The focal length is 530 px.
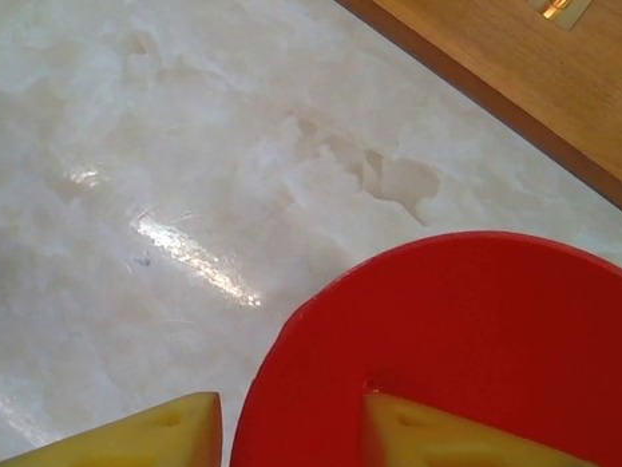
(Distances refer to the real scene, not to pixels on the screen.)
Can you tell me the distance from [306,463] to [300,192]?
172mm

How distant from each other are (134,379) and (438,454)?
0.195 m

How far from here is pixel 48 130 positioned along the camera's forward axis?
251 millimetres

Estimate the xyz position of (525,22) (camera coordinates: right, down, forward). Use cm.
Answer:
(10.3, -10.2, 25.4)

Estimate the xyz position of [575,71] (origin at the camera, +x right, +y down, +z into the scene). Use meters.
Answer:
(0.126, -0.077, 0.252)

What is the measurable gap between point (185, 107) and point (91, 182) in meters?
0.058

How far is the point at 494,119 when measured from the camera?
267mm

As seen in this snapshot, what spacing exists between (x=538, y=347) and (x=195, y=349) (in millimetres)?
175

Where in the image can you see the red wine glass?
(490, 361)

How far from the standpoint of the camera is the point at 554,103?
249 mm

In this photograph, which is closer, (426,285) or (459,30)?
(426,285)

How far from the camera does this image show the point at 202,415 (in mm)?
80

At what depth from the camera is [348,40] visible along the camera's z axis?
0.880 feet

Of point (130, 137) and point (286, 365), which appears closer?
point (286, 365)

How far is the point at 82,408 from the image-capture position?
233 millimetres

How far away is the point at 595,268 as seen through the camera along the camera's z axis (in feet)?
0.283

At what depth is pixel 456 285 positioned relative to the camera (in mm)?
91

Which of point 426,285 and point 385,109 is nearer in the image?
point 426,285
